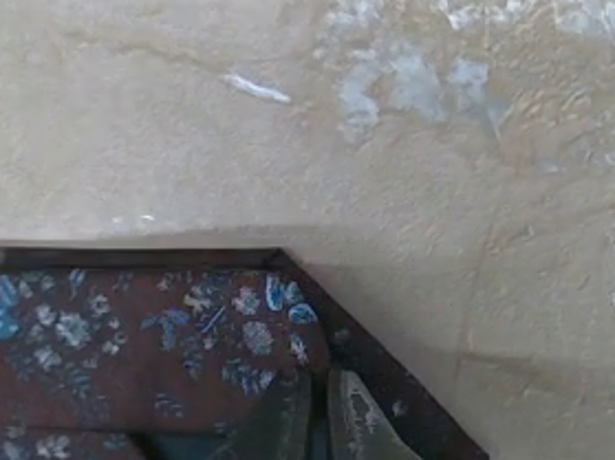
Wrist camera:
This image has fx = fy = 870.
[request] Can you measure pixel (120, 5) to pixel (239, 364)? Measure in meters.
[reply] The segment joining pixel (120, 5) and pixel (239, 364) has a length of 0.071 meters.
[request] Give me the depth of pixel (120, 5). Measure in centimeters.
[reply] Seen from the camera, pixel (120, 5) lies at a depth of 16.5 centimeters.
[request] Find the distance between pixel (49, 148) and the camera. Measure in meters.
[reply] The distance between the lens and pixel (49, 148) is 0.175 meters.
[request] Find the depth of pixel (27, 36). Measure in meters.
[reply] In camera coordinates, pixel (27, 36) has a depth of 0.171 meters.
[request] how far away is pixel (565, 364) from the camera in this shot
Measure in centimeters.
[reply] Pixel (565, 364) lies at roughly 15.7 centimeters from the camera.
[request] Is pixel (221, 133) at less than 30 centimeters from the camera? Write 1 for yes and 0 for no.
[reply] 1
